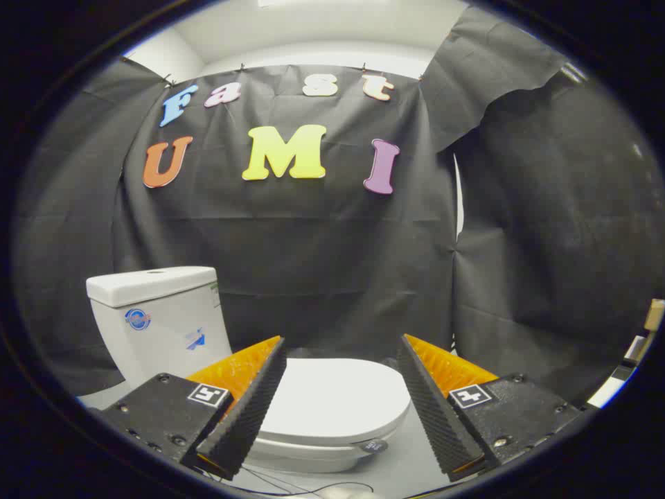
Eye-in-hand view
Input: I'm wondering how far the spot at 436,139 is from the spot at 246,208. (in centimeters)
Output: Looks like 101 cm.
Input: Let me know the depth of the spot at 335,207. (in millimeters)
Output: It's 1024 mm away.
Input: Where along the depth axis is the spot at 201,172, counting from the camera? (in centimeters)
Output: 94 cm from the camera.
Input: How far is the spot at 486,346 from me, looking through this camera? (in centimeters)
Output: Around 62 cm.
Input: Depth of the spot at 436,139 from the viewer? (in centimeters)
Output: The spot at 436,139 sits about 90 cm away.
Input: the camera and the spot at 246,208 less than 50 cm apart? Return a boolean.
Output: False
